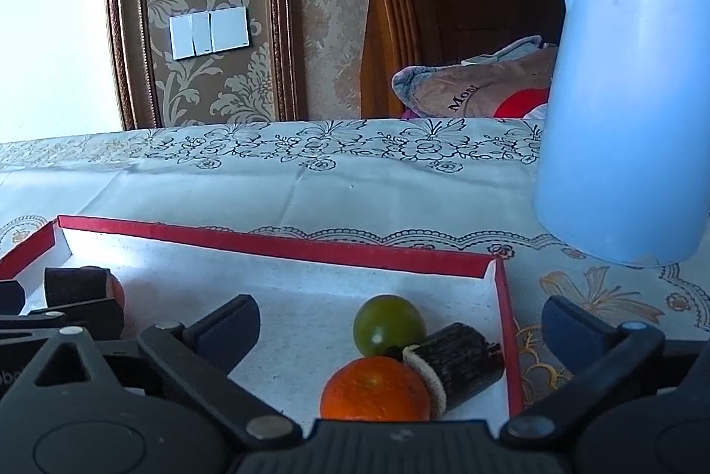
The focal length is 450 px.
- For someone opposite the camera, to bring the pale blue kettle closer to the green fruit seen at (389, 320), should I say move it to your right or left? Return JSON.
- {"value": "right"}
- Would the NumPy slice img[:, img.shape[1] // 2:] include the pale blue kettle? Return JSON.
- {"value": "yes"}
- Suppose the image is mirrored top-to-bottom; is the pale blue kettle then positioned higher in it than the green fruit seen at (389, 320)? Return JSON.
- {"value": "no"}
